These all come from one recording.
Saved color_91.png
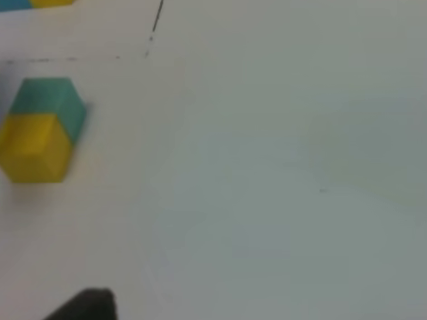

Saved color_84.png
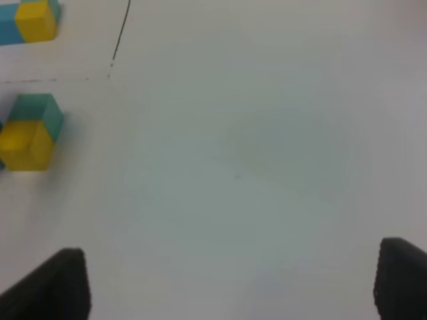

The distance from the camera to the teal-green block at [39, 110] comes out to 0.371m.
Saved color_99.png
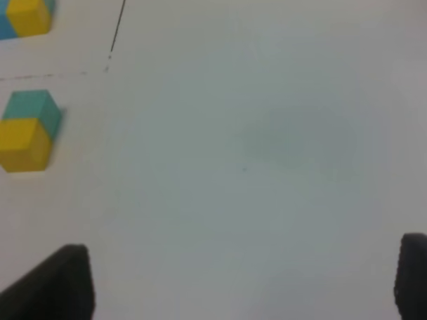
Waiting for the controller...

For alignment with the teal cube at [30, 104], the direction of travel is left.
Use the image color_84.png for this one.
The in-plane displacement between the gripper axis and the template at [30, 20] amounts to 0.207m left and 0.048m up.
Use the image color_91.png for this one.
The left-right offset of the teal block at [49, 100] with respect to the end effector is 0.164m left.
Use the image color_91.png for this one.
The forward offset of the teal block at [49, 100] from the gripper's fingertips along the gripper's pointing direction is 0.264m.
